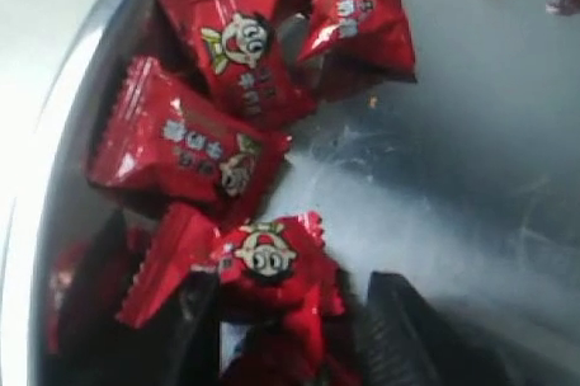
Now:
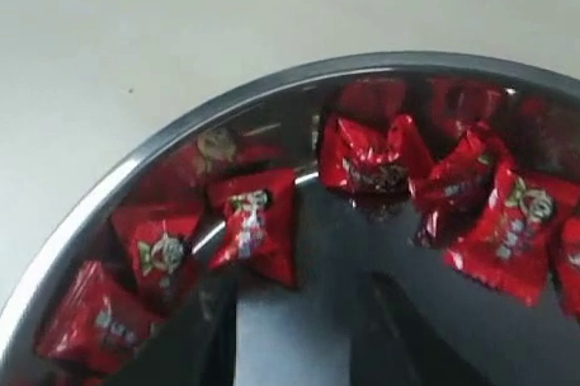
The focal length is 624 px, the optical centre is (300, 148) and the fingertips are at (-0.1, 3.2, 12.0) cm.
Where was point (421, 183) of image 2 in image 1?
out of view
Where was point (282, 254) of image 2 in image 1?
[399, 27]
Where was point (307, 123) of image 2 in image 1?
out of view
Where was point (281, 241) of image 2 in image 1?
[396, 9]
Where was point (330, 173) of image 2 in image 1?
out of view
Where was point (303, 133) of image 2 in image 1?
out of view
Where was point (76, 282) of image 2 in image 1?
[128, 86]
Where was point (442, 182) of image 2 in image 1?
out of view
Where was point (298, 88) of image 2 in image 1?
out of view
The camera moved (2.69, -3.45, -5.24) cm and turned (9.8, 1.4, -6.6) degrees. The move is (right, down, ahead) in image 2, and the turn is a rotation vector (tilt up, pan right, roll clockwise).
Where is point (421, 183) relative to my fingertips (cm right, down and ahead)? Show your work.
Match in image 1: out of view, so can't triangulate
Depth by eye ≈ 19.1 cm
Right of the camera = (x - centre x) × depth / focal length = (421 - 300) × 19.1 / 624 = 3.7 cm
Down from the camera = (y - centre y) × depth / focal length = (183 - 148) × 19.1 / 624 = 1.1 cm
Offset = (right, down, depth) - fingertips = (3.7, 1.1, 19.1) - (-0.1, 3.2, 12.0) = (3.8, -2.1, 7.1) cm
Would the fingertips close on that exact spot? no
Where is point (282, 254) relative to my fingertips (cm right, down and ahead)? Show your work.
Match in image 1: (399, 27)
Lens distortion: small
Corrected for the turn = (399, 27) rotated by (-9.8, -1.4, 6.6) degrees = (389, 146)
Parallax in y = 146 - 254 = -108 px
Pixels from centre = 146 - 148 = -2 px
Depth = (focal length × move down - pixels from centre × move ahead) / parallax = (624 × (-3.45) - (-2) × (-5.24)) / (-108) = (-2152.8 - 10.48) / (-108) = -2163.28 / (-108) = 20.0 cm
Right of the camera = (x - centre x) × depth / focal length = (282 - 300) × 20.0 / 624 = -0.6 cm
Down from the camera = (y - centre y) × depth / focal length = (254 - 148) × 20.0 / 624 = 3.4 cm
Offset = (right, down, depth) - fingertips = (-0.6, 3.4, 20.0) - (-0.1, 3.2, 12.0) = (-0.5, 0.2, 8.0) cm
Would the fingertips close on that exact spot? no
